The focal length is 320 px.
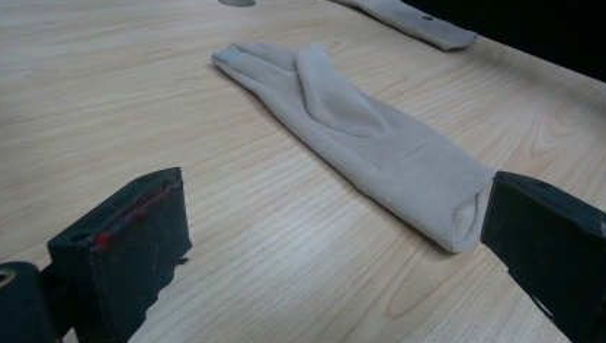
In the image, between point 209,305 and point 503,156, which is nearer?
point 209,305

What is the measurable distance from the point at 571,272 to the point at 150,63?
299mm

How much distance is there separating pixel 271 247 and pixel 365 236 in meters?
0.049

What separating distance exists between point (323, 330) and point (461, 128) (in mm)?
200

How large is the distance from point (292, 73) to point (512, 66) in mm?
276

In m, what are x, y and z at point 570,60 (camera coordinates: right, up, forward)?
(0.373, 0.155, 0.434)

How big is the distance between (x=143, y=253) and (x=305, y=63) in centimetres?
22.3

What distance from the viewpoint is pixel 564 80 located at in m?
0.356

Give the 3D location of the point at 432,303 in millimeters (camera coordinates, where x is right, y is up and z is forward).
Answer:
(57, -58, 138)

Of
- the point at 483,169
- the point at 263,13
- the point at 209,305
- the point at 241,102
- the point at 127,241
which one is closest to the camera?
the point at 127,241

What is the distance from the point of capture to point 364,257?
0.498ft

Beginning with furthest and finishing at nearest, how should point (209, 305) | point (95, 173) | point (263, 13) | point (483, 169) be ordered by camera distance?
point (263, 13) > point (483, 169) > point (95, 173) > point (209, 305)

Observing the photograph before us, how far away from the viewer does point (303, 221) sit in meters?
0.164

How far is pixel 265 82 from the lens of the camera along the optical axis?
0.259m

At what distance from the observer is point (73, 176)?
167 mm

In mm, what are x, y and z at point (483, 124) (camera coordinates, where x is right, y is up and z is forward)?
(150, 39, 261)

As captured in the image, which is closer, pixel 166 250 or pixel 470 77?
pixel 166 250

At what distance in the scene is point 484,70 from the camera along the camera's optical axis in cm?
34.9

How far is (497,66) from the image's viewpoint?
36.4 cm

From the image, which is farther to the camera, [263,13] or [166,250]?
[263,13]

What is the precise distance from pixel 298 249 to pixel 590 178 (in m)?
0.222

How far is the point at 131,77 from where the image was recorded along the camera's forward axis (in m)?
0.248

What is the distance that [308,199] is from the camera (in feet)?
0.575
